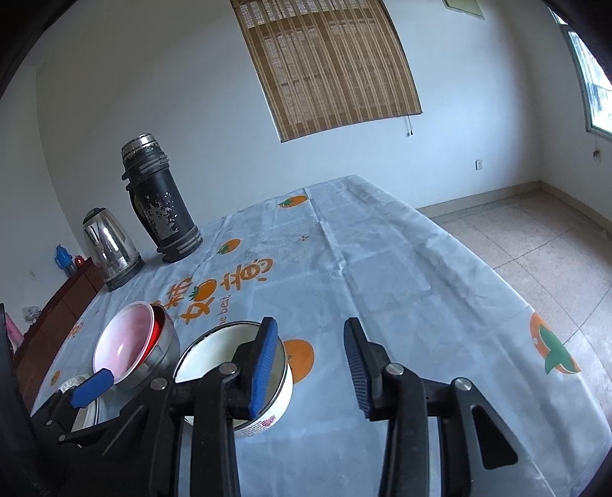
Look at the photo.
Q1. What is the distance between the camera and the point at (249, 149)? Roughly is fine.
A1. Depth: 159 cm.

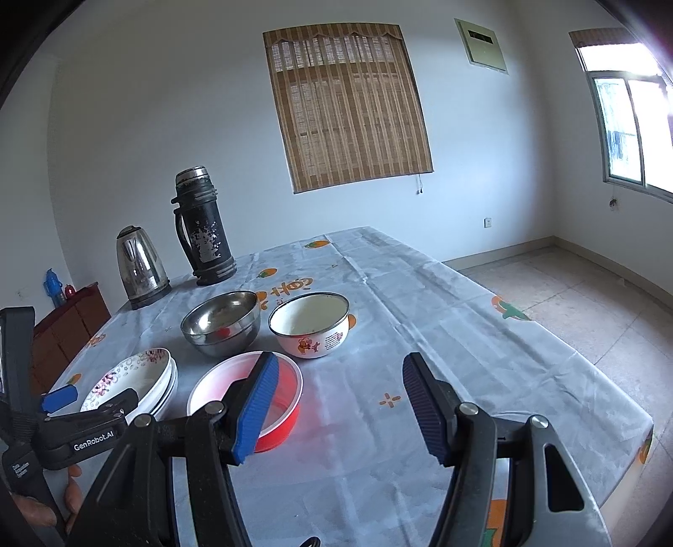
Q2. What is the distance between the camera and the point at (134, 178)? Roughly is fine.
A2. Depth: 151 cm.

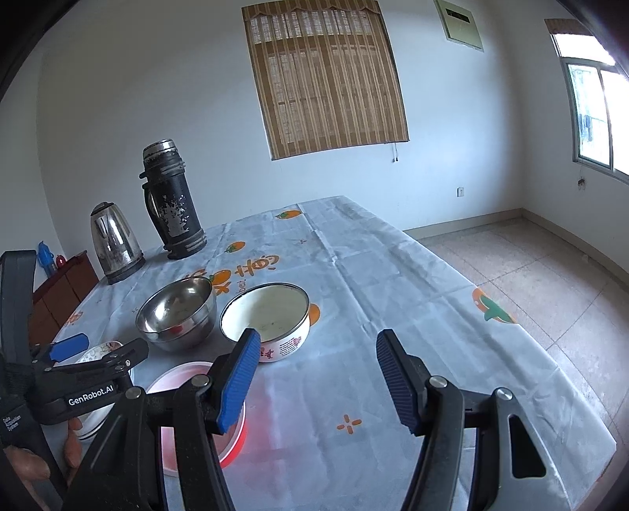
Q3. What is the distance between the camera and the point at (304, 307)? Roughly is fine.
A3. Depth: 27 cm.

